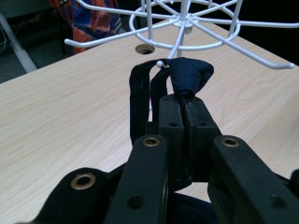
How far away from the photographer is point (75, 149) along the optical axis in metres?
0.34

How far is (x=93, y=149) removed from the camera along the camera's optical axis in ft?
1.10

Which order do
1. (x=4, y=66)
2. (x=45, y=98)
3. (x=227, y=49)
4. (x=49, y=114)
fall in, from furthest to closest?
(x=4, y=66) > (x=227, y=49) > (x=45, y=98) > (x=49, y=114)

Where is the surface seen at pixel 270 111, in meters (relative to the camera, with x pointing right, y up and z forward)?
(0.239, 0.001, 0.381)

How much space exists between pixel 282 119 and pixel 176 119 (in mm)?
371

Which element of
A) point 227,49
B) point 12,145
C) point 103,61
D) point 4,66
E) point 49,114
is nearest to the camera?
point 12,145

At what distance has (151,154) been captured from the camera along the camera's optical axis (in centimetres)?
7.0

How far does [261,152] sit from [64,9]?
1014 millimetres

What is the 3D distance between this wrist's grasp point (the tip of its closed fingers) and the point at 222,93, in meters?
0.33

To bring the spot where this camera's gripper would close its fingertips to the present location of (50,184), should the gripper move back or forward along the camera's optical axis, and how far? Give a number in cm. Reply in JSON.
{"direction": "forward", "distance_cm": 18.9}

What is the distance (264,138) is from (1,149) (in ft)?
1.43

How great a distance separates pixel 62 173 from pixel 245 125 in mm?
317

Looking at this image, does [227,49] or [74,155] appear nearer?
[74,155]

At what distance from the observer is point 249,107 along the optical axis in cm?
38.9

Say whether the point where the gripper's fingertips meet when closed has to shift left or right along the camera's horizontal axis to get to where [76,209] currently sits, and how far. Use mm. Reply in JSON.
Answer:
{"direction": "left", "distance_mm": 37}

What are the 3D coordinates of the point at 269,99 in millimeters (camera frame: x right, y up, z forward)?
(251, 26, 404)

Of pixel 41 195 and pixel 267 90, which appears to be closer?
pixel 41 195

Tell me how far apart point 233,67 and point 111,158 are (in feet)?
1.14

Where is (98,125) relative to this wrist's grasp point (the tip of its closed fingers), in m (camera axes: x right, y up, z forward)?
(-0.108, -0.022, 0.256)

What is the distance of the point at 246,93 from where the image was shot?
413mm

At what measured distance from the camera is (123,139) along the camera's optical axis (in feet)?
1.14

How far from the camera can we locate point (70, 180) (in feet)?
0.21

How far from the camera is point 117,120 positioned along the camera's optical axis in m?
0.37

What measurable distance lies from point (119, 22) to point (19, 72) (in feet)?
2.75

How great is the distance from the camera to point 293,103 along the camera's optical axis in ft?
1.30

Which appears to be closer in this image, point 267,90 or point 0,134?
point 0,134

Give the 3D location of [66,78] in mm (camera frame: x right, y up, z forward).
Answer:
(-176, 73, 449)
